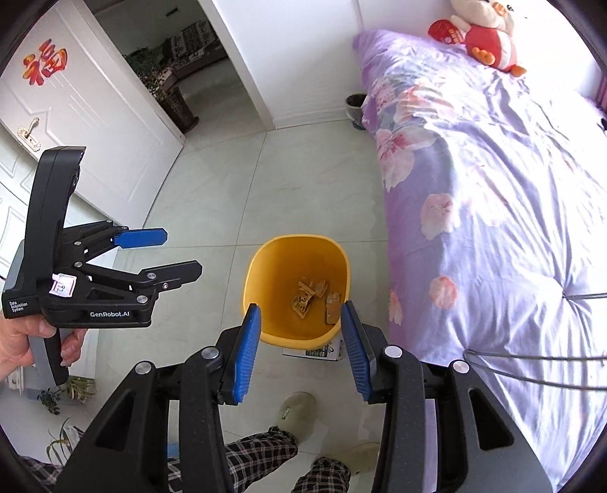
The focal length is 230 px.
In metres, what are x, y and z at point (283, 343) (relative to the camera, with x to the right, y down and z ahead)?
(-0.036, 0.168, 0.399)

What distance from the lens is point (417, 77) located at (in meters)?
0.427

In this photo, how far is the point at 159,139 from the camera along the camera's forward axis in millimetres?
1312

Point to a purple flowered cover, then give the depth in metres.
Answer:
(493, 190), 0.291 metres

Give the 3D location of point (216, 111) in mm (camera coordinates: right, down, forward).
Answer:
(-765, -1225, 1694)

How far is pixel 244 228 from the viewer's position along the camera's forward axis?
3.359 feet

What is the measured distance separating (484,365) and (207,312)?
37.15 inches

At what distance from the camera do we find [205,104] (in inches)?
74.08

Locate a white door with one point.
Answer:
[87,125]

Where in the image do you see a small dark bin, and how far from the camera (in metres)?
(355,104), 1.042 metres

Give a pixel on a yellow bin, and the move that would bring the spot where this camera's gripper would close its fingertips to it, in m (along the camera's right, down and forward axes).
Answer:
(262, 258), offset (-0.092, -0.018, 0.380)

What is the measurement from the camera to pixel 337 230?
900mm

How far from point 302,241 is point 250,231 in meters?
0.562

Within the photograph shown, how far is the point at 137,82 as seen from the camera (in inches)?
38.70

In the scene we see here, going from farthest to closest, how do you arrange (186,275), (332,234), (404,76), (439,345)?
(332,234)
(404,76)
(439,345)
(186,275)

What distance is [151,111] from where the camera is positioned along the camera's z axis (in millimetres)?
1180

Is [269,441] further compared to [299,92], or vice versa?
[299,92]

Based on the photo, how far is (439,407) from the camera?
0.061 m

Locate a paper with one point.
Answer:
(315, 351)

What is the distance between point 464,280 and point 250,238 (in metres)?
0.863

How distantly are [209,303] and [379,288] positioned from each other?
681mm

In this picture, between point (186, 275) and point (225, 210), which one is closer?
point (186, 275)
